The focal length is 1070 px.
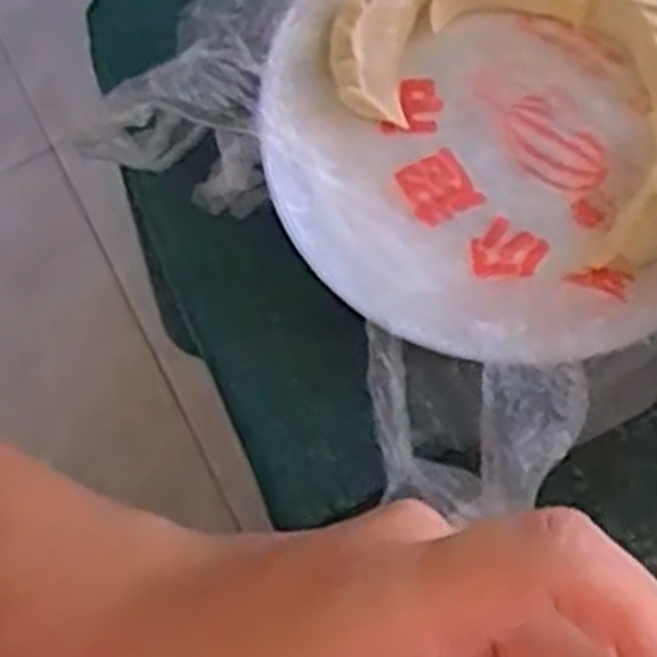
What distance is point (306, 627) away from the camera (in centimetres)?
20.8

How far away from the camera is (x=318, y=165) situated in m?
0.405

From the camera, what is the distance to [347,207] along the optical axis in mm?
402

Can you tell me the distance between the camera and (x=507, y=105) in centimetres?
41.8

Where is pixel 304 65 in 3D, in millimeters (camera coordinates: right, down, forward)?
(-9, -105, 418)

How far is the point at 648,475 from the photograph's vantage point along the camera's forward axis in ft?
1.268

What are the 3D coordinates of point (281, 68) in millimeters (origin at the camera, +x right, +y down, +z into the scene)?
(-18, -102, 411)

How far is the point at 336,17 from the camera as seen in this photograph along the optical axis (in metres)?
0.415

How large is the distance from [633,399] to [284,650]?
0.637 ft

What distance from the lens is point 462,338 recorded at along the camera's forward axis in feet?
1.195

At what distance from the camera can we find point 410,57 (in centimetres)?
42.4

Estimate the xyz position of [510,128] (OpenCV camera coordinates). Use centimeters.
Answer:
(7.3, -8.0, 41.5)

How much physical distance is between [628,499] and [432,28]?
199mm

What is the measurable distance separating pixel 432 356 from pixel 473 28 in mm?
146

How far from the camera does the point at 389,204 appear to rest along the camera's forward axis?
1.352 ft
